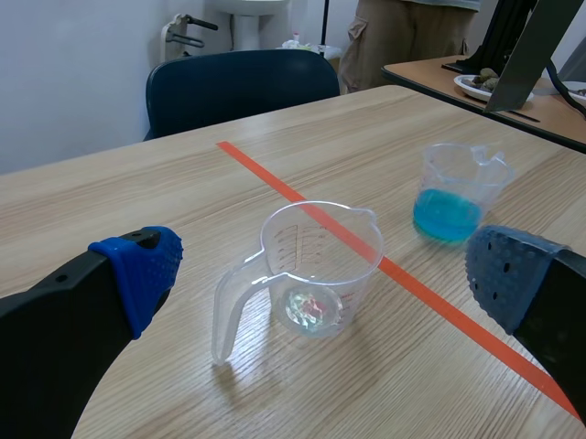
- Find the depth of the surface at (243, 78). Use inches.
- It's about 27.9 in away.
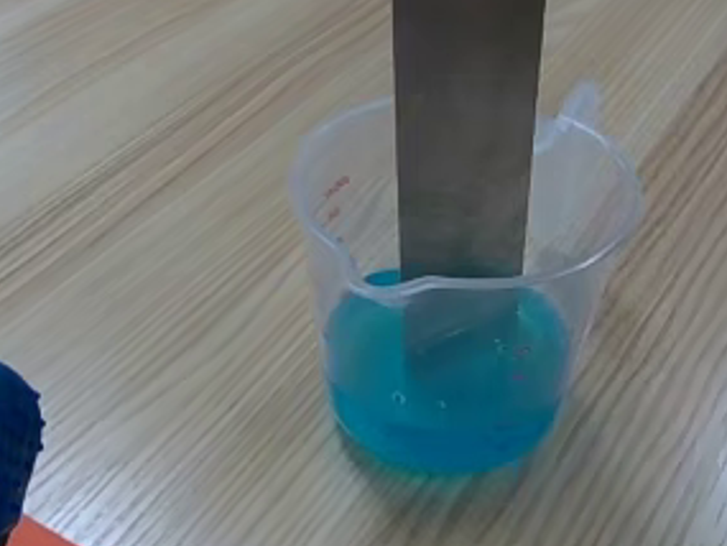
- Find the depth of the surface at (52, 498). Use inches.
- It's about 11.5 in away.
